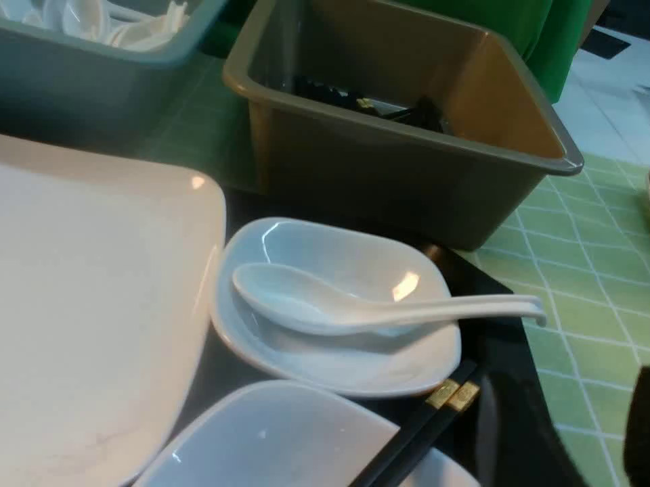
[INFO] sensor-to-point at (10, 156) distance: 14.7 inches.
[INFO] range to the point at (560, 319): 15.4 inches.
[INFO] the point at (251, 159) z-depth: 18.4 inches.
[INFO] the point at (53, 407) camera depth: 10.2 inches.
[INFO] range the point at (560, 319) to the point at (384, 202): 5.5 inches.
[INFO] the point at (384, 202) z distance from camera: 16.4 inches.
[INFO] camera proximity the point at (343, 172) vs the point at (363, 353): The point at (363, 353).
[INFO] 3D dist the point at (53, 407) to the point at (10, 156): 7.1 inches.
